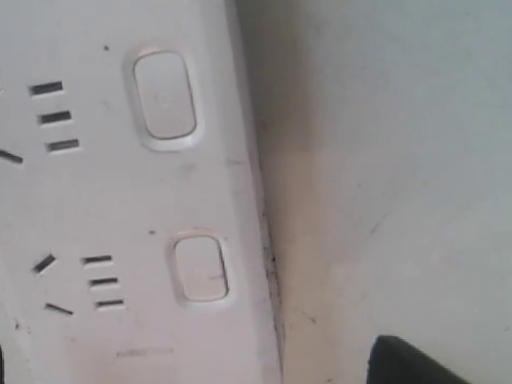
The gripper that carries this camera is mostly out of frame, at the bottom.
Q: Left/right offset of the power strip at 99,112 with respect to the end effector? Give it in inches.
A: 0.8 inches to the left
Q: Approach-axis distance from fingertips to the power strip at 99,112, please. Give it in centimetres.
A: 1.6 centimetres
